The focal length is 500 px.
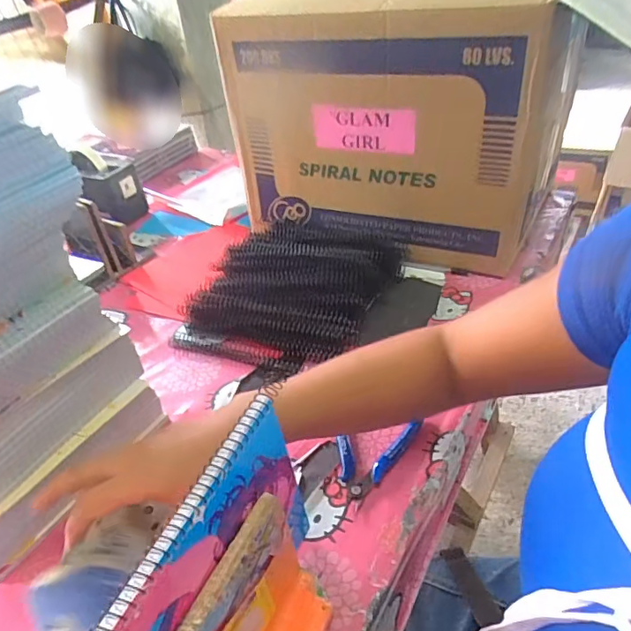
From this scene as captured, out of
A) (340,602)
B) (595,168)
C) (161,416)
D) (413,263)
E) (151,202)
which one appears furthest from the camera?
(595,168)

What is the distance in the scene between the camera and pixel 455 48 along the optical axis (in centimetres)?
54.7

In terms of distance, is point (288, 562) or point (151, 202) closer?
point (288, 562)

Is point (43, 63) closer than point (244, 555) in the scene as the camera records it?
No

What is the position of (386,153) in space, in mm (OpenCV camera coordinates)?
(89, -200, 645)

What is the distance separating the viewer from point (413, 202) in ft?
2.176

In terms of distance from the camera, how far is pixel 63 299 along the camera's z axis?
406 millimetres

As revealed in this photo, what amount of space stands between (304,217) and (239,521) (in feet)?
1.785

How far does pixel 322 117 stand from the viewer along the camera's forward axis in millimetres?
662

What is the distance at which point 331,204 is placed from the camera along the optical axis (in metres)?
0.726

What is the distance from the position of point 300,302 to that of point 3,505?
1.175ft

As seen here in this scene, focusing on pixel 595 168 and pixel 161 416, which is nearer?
pixel 161 416

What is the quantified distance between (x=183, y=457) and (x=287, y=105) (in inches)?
19.96

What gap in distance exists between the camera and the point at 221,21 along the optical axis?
2.174 feet

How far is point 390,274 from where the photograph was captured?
0.643 metres

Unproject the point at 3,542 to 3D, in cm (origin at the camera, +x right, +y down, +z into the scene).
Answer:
(-24.4, 17.7, 37.9)

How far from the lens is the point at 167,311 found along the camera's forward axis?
26.56 inches

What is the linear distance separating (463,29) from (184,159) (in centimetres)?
74.2

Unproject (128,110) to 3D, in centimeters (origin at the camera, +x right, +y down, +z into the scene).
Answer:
(-77.8, -84.2, 218.6)

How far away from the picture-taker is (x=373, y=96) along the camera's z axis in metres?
0.607

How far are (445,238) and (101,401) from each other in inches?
18.15

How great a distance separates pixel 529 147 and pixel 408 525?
1.478ft

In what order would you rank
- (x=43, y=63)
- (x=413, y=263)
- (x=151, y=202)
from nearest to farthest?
(x=413, y=263), (x=151, y=202), (x=43, y=63)
